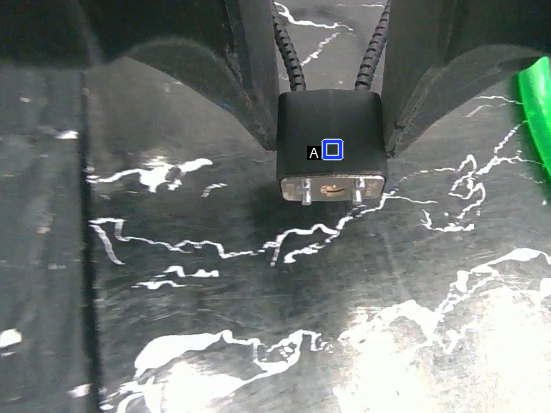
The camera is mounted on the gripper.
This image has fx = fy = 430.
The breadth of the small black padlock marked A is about 3.2 cm.
